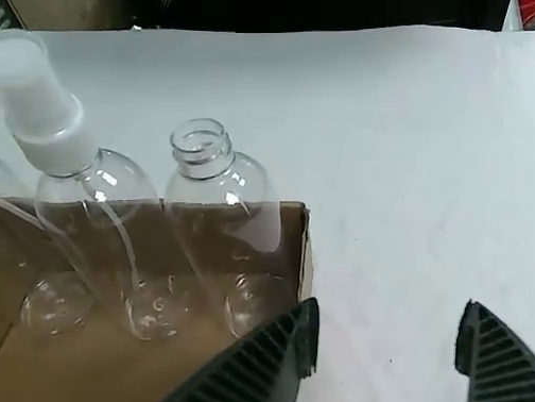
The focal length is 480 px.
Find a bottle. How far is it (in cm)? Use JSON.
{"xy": [98, 205], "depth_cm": 17.8}
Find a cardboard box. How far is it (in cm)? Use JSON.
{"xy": [76, 389], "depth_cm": 22.9}
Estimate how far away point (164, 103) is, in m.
0.369
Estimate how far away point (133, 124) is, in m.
0.355
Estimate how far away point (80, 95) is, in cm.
38.3
